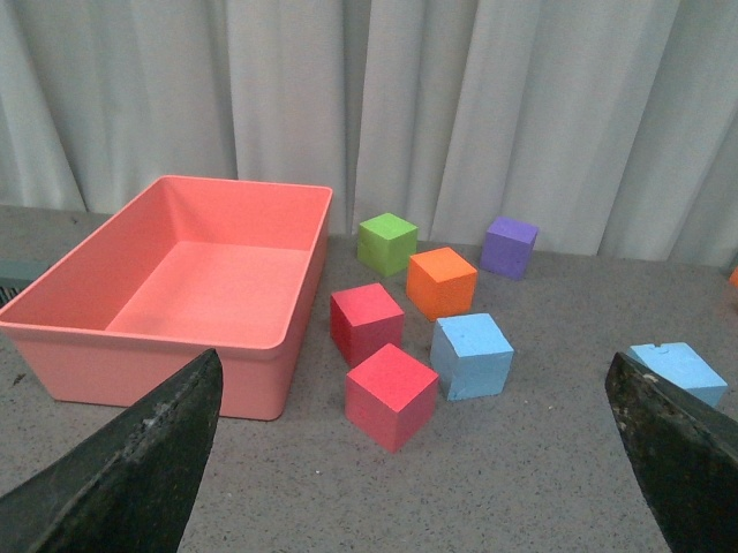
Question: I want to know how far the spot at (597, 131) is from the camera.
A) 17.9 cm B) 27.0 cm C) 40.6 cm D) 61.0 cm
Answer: D) 61.0 cm

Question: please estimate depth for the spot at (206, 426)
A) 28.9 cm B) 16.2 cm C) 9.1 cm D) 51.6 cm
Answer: C) 9.1 cm

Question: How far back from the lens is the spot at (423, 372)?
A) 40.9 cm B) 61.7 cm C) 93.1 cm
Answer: A) 40.9 cm

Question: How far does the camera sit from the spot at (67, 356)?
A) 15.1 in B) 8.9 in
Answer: A) 15.1 in

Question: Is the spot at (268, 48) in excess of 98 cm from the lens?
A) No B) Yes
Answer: A) No

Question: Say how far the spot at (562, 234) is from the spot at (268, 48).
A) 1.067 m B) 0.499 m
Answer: B) 0.499 m

